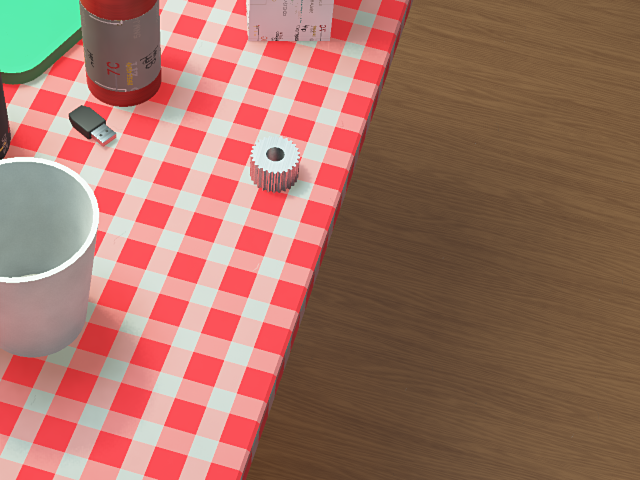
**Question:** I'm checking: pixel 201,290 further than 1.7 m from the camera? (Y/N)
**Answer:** N

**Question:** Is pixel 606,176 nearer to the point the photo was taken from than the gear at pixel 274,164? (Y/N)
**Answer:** N

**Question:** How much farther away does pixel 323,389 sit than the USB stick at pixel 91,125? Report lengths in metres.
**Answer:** 0.61 m

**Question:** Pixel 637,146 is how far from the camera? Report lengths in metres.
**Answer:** 1.77 m

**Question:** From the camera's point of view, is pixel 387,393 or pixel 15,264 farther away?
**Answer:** Pixel 387,393

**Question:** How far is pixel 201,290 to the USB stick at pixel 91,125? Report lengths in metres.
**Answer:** 0.14 m

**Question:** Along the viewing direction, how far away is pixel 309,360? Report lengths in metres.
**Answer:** 1.55 m

